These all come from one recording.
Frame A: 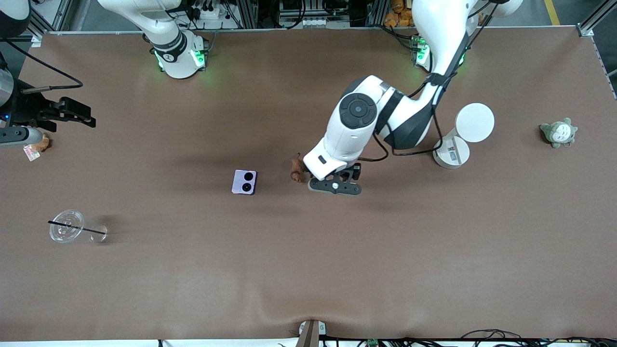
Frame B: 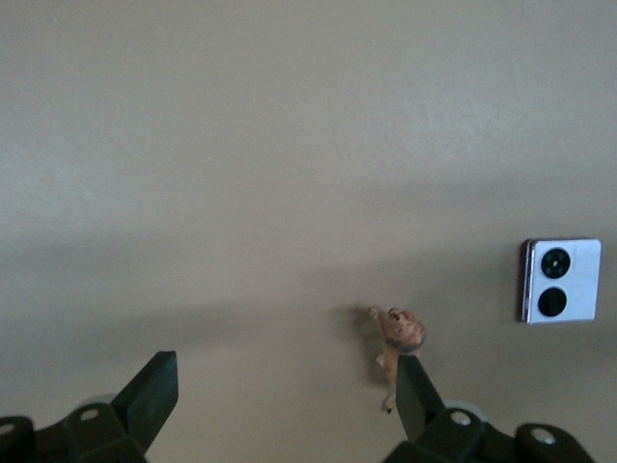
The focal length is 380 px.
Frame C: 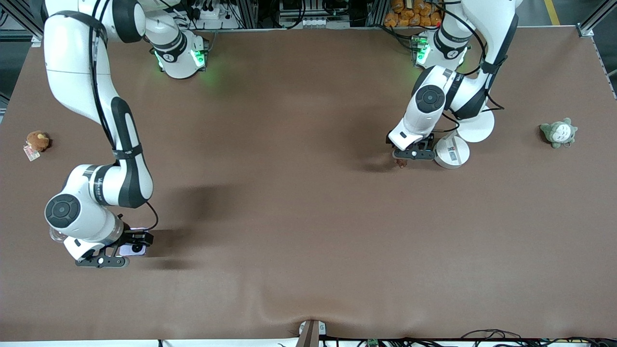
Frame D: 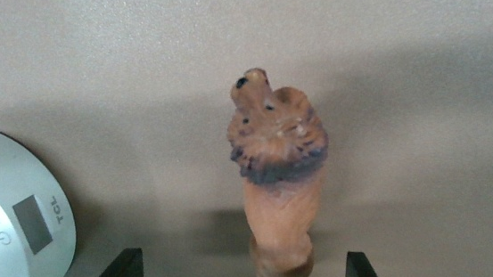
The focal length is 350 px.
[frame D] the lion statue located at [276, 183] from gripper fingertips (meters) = 0.071
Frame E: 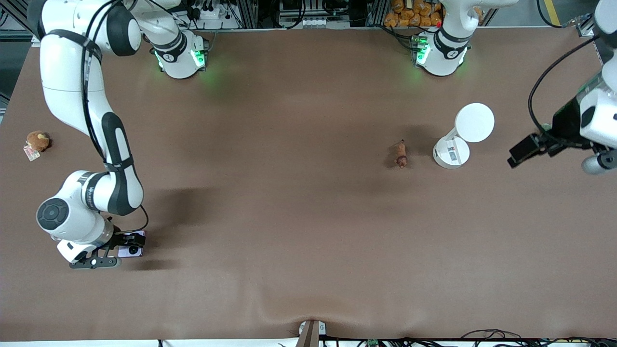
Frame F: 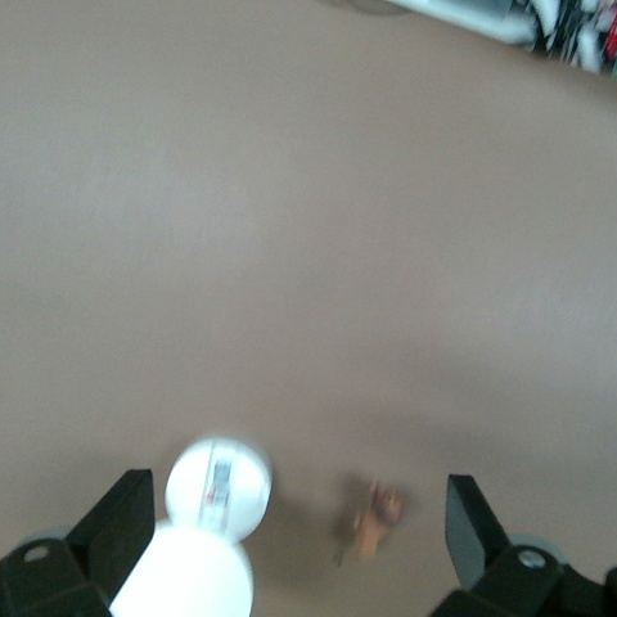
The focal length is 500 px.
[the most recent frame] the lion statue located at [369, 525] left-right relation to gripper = right
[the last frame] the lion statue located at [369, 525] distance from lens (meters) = 0.570
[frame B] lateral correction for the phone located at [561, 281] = right
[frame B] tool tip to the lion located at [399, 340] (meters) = 0.160
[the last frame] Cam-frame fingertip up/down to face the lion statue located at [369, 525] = down
